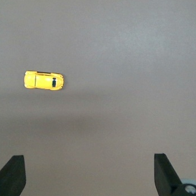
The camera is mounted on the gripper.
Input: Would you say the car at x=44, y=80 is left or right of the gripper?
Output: To line up with the car at x=44, y=80, the gripper must shift left.
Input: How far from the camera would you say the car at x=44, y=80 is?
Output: Measured from the camera, the car at x=44, y=80 is 0.575m away.
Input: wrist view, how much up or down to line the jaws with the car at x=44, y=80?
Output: In the gripper frame, the vertical correction needed to align with the car at x=44, y=80 is 0.005m up.
